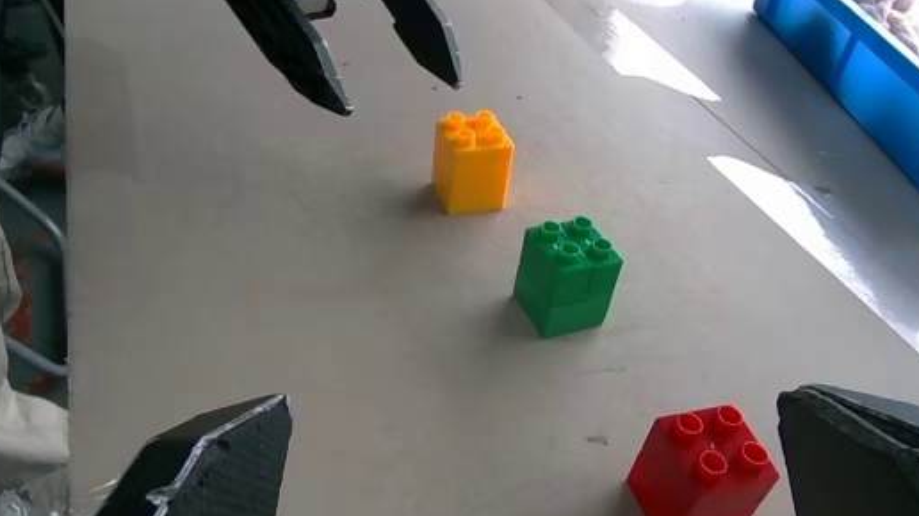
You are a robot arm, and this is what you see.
### Which direction, right or left as seen in the image, should the red cube near [704, 474] be nudged to get it farther from the yellow cube near [474, 150]?
right

### Of the statements the red cube near [704, 474] is nearer or the yellow cube near [474, 150] is nearer, regarding closeness to the lens, which one is an error?
the yellow cube is nearer

### If your eyes travel up the frame, which of the red cube near [704, 474] or the yellow cube near [474, 150] is the final one they meet?
the yellow cube

### Nudging the red cube near [704, 474] so it sits further from the image's vertical centre line means moving it which way, left or right?
right

